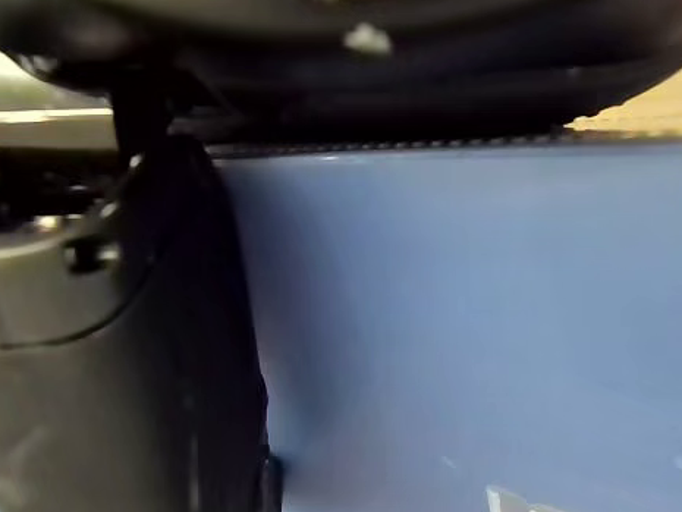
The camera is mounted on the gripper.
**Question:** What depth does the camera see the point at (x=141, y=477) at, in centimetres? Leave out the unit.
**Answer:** 5.3

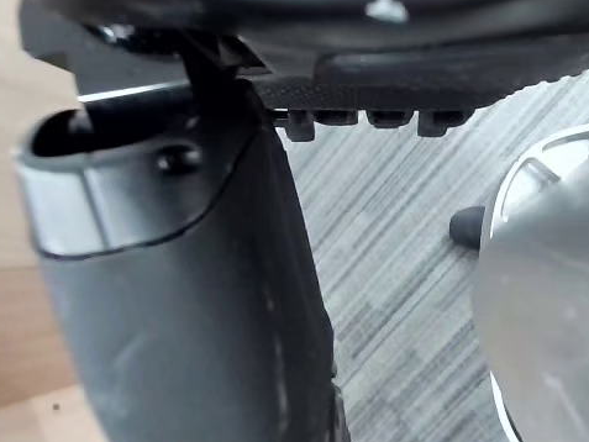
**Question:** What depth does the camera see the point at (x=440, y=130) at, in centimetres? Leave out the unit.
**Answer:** 10.7

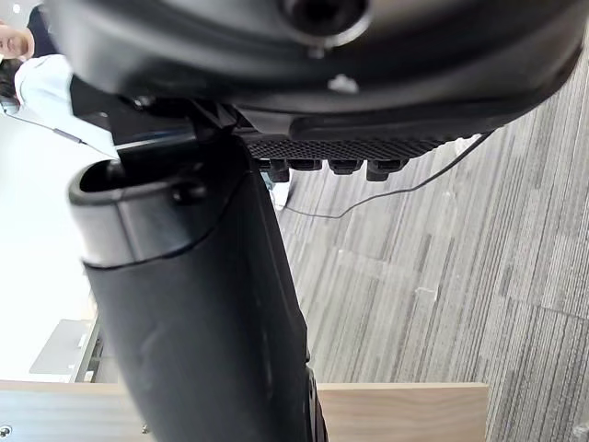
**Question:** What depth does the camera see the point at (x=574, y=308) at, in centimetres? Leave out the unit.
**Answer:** 51.6

